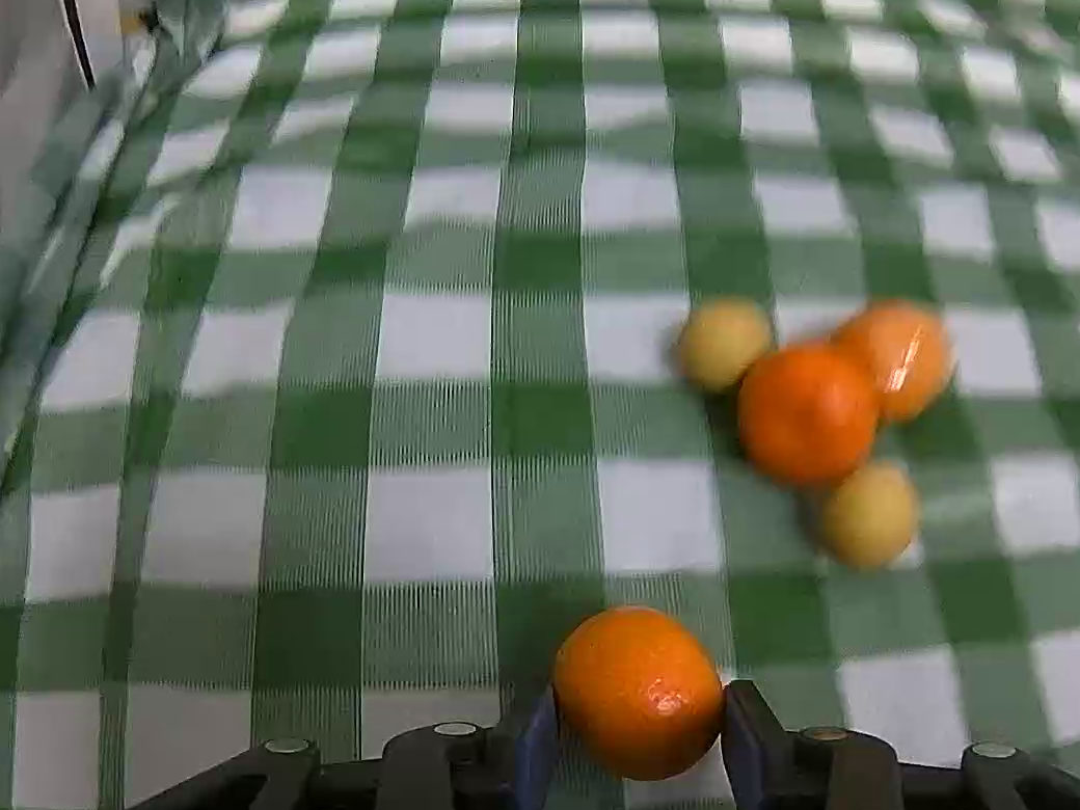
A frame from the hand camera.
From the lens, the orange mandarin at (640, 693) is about 13.4 cm away.
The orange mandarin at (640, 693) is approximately 2.8 cm in width.
